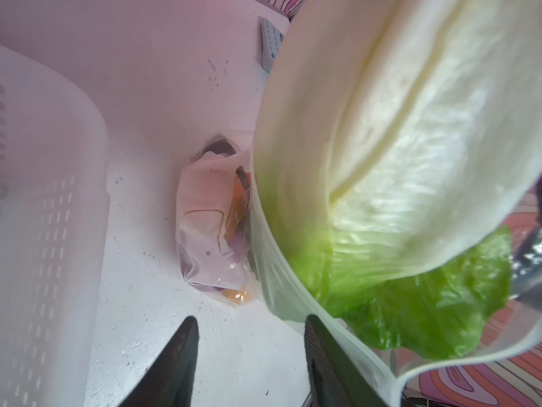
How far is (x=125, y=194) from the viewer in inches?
9.07

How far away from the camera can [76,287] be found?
0.115 meters

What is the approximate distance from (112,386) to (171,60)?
1.167 ft

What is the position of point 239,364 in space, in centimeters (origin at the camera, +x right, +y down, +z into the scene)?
(-4.4, 20.6, 31.1)

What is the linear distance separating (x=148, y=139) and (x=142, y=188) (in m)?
0.057

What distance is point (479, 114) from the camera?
2.77 inches

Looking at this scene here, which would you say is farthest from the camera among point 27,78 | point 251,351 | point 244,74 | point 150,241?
point 244,74

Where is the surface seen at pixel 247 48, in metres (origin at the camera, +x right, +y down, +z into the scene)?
(-0.046, -0.275, 0.425)

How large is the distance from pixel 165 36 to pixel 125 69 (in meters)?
0.086

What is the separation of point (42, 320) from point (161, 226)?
0.143 m

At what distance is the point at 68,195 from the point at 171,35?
11.01 inches

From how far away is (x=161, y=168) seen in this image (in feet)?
0.867

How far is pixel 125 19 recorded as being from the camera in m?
0.258

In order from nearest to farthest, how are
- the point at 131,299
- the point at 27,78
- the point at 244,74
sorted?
the point at 27,78 < the point at 131,299 < the point at 244,74

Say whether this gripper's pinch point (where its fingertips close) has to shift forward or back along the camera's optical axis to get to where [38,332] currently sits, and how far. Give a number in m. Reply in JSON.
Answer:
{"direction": "forward", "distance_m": 0.021}

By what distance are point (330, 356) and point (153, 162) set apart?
10.22 inches

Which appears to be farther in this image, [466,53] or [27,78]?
[27,78]

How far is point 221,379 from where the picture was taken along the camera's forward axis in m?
0.287

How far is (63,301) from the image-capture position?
111 mm

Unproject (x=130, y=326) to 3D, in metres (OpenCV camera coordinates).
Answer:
(-0.142, 0.116, 0.219)

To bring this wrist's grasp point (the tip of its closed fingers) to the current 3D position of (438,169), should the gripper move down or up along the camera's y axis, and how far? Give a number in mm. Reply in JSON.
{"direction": "up", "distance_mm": 60}

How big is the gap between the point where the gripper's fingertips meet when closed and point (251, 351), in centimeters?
27.9

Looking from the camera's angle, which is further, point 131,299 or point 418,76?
point 131,299

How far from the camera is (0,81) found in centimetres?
10.8

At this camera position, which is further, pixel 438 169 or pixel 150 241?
pixel 150 241

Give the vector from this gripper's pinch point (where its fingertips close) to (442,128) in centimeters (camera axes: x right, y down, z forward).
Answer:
(5.9, -7.0, -2.3)

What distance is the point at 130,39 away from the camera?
0.259 meters
